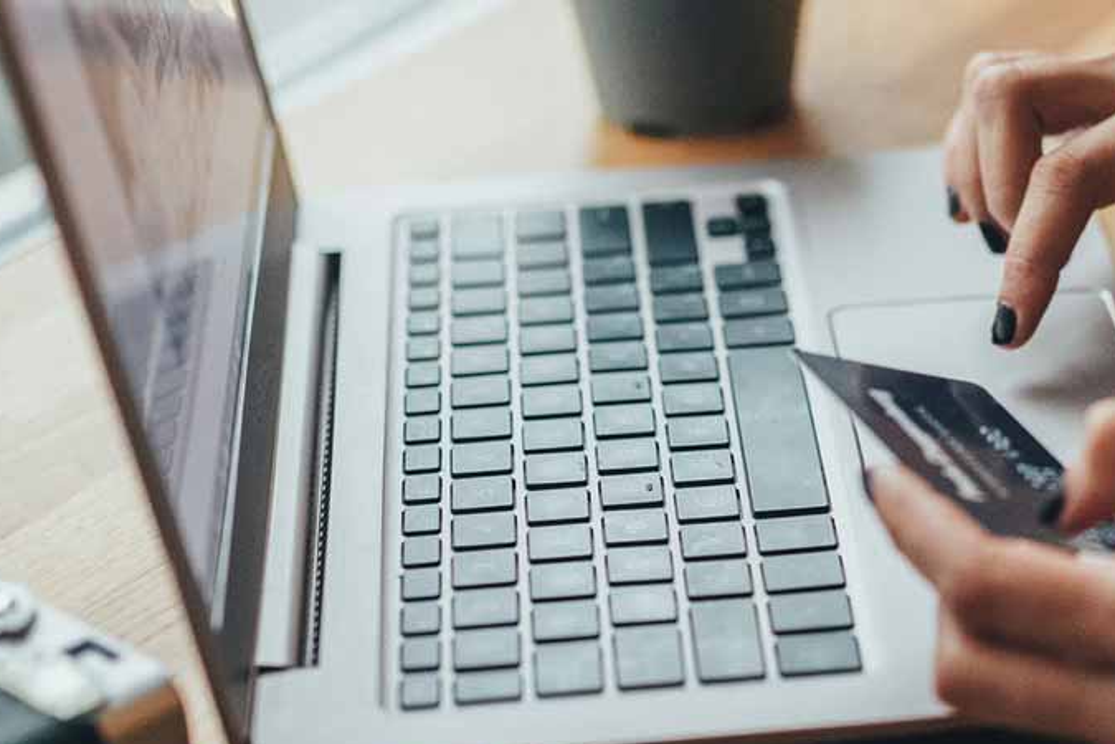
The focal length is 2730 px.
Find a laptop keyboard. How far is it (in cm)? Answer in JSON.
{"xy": [608, 458], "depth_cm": 66.3}
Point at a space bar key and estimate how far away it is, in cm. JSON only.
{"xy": [775, 432], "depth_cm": 67.4}
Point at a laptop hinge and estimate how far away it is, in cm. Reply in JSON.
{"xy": [299, 467], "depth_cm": 65.5}
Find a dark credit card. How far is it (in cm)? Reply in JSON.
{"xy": [965, 447], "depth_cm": 64.7}
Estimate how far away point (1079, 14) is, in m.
0.97
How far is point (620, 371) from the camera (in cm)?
70.7
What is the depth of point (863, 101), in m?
0.91
